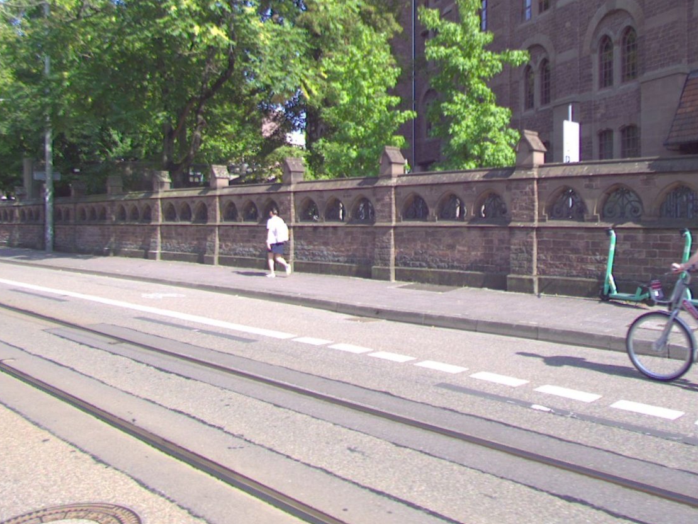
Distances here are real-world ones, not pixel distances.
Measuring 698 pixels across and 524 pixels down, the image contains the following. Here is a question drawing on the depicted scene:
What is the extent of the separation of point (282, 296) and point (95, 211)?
602 inches

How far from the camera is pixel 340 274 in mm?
14809

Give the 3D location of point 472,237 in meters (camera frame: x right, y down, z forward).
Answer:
(2.42, -0.47, 12.01)

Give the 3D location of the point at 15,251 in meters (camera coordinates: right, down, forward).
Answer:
(-15.02, -0.52, 30.07)

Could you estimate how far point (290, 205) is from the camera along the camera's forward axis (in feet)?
52.7

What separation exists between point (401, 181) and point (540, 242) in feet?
11.7

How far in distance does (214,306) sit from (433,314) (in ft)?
13.9

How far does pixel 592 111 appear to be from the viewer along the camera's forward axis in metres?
23.0

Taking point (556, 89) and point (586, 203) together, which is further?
point (556, 89)

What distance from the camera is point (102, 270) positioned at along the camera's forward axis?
19309mm

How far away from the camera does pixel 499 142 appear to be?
13824mm

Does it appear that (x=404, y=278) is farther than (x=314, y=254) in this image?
No

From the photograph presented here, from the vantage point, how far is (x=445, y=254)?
1254cm

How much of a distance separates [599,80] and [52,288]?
64.3 feet

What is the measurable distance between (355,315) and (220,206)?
904 centimetres

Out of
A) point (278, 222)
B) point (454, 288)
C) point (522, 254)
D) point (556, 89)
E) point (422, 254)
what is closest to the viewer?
point (522, 254)

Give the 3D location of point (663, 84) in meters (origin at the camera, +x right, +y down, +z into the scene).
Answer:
(10.12, -5.53, 19.06)

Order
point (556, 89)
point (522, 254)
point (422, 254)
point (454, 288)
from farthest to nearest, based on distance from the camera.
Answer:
1. point (556, 89)
2. point (422, 254)
3. point (454, 288)
4. point (522, 254)

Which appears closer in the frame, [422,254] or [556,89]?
[422,254]

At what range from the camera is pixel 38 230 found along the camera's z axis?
29140 mm

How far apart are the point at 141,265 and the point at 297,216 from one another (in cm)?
660

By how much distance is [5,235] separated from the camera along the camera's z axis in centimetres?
3273

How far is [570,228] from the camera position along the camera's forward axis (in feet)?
34.5
